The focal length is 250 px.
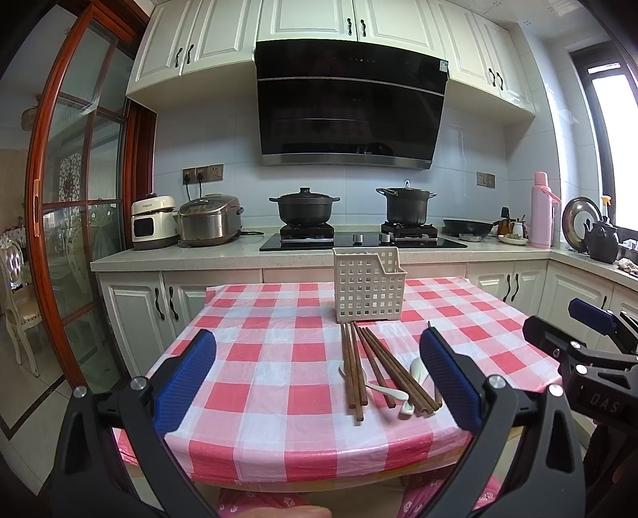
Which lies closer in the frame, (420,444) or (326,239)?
(420,444)

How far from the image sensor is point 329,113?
3.252 ft

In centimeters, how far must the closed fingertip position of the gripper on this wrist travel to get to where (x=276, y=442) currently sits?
19.1

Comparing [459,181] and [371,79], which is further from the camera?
[459,181]

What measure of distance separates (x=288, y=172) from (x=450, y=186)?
0.973 m

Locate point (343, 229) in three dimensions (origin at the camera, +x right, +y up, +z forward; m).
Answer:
(0.134, 0.173, 1.292)

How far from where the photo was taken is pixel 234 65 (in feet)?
2.558

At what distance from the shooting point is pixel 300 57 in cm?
78.4

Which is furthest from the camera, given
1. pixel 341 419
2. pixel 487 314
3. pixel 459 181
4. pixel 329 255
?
pixel 459 181

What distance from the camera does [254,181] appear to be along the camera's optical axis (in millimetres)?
1251

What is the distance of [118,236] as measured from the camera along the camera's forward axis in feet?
3.712

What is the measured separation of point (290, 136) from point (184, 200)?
2.340 ft

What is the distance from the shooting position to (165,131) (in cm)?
113.6

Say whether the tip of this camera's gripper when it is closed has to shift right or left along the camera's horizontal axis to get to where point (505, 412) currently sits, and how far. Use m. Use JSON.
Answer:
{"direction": "right", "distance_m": 0.058}

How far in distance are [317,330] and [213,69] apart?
45.43 inches

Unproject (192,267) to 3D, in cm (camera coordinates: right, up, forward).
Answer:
(-41.3, -1.7, 73.7)

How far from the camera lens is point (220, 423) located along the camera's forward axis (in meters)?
0.235

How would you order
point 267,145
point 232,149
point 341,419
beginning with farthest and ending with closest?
point 232,149 → point 267,145 → point 341,419

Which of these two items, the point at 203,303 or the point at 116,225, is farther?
the point at 116,225

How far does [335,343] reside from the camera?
0.426 m

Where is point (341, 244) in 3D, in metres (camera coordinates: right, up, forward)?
(0.086, 0.066, 0.903)

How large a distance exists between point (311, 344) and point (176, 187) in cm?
128.8

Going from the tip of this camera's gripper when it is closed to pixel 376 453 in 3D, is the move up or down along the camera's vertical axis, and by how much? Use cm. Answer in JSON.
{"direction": "down", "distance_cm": 17.2}

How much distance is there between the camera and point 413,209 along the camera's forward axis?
0.967 m

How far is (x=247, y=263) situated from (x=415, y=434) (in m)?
0.654

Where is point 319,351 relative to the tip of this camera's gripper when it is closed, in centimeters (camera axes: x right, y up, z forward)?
(0.2, -11.7, 27.3)

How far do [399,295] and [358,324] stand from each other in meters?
0.104
